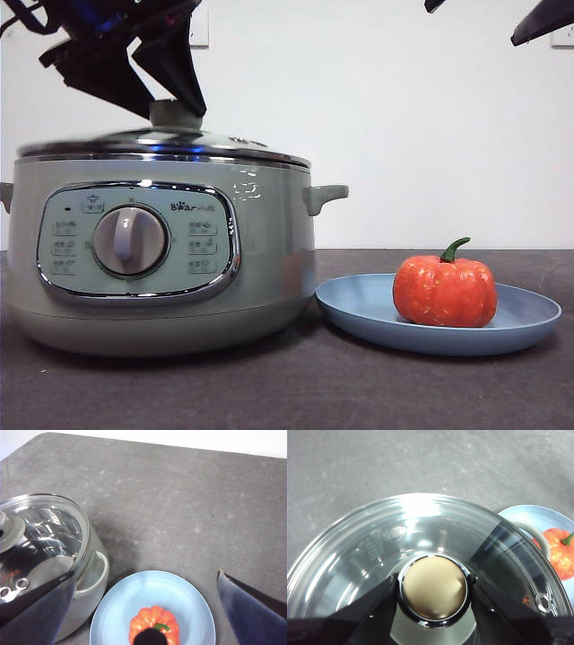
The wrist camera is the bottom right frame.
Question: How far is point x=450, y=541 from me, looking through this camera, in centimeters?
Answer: 23.4

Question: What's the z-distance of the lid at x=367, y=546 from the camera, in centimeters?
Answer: 21.8

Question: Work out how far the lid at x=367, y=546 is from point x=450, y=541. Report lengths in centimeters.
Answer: 9.1

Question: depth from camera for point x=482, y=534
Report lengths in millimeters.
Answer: 222

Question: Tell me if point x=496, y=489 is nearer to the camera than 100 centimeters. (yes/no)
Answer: Yes

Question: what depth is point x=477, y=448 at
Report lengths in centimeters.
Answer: 49.5

